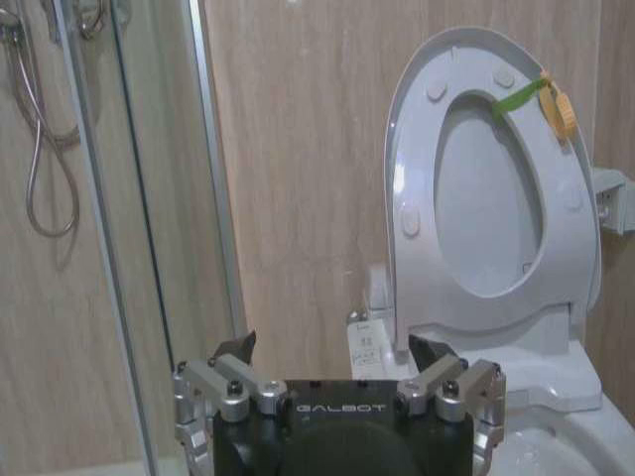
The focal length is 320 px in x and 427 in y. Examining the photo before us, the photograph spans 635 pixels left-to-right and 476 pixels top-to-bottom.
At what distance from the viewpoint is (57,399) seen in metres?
0.963

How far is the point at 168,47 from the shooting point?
0.821 meters

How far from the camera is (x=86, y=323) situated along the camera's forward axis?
0.941 meters

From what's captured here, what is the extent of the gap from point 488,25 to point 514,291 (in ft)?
1.840

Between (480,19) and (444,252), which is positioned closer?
(444,252)

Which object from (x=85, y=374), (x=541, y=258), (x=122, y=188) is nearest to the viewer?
(x=541, y=258)

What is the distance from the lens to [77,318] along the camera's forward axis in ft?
3.082

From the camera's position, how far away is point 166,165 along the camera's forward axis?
791 millimetres

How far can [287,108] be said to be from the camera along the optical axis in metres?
0.910

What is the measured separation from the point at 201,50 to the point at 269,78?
18.2 centimetres

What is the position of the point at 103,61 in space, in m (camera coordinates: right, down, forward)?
(-0.569, -0.358, 0.856)

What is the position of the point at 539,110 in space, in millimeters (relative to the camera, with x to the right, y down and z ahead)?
(428, -190, 618)

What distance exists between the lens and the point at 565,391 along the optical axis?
0.584 m

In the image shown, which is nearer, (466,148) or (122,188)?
(466,148)

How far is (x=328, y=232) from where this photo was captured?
945 mm

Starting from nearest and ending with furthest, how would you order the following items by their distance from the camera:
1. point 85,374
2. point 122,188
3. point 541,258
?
point 541,258, point 122,188, point 85,374

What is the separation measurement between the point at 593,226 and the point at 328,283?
2.009 feet

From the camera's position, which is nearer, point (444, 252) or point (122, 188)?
point (444, 252)

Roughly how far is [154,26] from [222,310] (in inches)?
22.21

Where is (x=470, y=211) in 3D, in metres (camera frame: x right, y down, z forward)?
(0.311, -0.046, 0.656)

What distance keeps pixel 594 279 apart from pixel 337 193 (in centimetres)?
59.1

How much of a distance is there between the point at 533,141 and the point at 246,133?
2.283ft

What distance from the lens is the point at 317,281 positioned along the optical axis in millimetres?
956
